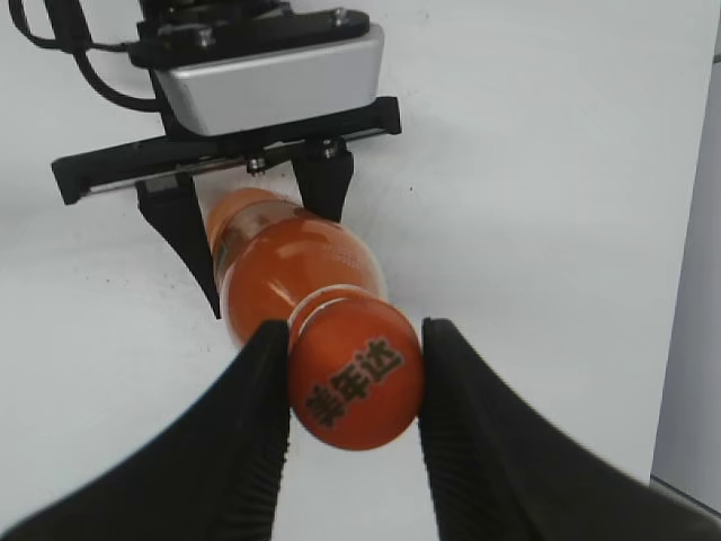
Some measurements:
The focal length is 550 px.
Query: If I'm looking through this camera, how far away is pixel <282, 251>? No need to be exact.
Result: Roughly 17 cm from the viewpoint.
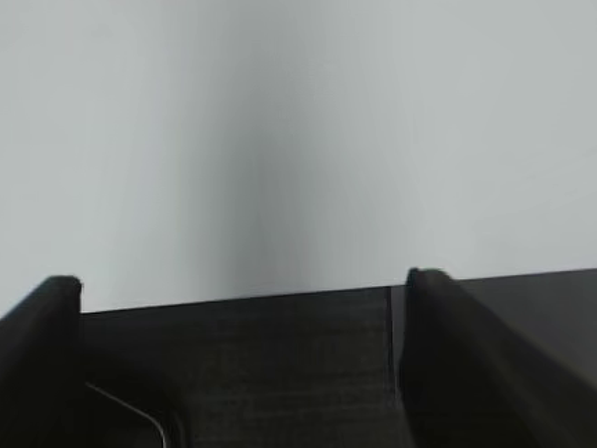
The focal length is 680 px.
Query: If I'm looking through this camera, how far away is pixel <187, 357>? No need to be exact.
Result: Roughly 97 cm from the viewpoint.
